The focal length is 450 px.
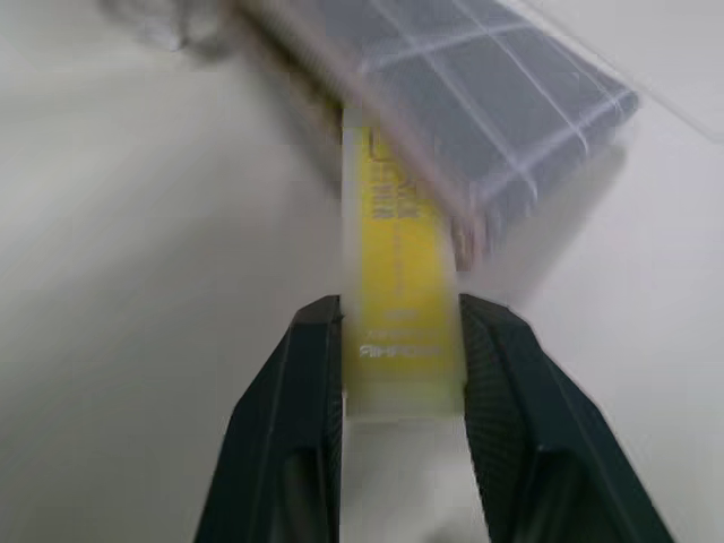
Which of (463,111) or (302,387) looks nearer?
(302,387)

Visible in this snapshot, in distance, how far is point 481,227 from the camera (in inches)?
3.82

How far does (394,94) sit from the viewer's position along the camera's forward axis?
0.108 metres

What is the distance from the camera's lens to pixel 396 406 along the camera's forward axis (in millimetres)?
81

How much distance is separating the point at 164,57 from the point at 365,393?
6.50 inches

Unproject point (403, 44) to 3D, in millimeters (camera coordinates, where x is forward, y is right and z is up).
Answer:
(118, 13, 60)

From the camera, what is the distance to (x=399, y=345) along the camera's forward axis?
84mm

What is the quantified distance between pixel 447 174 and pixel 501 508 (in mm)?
65

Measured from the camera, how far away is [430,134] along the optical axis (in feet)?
0.343

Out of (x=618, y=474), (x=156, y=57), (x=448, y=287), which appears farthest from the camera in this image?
(x=156, y=57)

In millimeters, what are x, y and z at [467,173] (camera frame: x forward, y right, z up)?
(101, 25, 22)

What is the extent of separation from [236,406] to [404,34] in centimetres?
10.5

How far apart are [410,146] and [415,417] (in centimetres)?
5.8

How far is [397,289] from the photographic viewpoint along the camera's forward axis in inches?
3.47

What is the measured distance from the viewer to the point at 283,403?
6.3cm

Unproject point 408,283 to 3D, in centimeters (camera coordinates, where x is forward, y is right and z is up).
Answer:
(8.8, 1.0, -0.2)

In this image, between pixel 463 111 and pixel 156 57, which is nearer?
pixel 463 111

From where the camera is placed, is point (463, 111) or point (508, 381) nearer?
point (508, 381)

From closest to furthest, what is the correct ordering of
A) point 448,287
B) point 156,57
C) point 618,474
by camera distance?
point 618,474 → point 448,287 → point 156,57

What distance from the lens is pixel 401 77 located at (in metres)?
0.111

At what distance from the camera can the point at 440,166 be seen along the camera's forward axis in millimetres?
99
